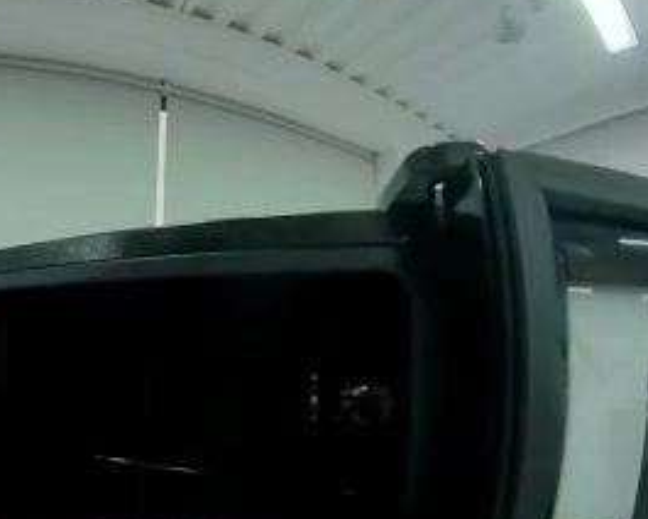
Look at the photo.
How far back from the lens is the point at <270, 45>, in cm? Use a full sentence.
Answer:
The z-distance from the camera to the point at <270, 45> is 233.3 cm.
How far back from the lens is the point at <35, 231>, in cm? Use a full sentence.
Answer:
The z-distance from the camera to the point at <35, 231> is 141.1 cm.
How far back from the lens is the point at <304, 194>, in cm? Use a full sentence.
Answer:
The z-distance from the camera to the point at <304, 194> is 259.0 cm.
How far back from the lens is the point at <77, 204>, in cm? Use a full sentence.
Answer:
The z-distance from the camera to the point at <77, 204> is 157.7 cm.
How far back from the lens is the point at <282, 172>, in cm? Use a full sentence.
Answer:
The z-distance from the camera to the point at <282, 172> is 250.4 cm.
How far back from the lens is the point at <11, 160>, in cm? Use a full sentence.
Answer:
The z-distance from the camera to the point at <11, 160> is 139.5 cm.
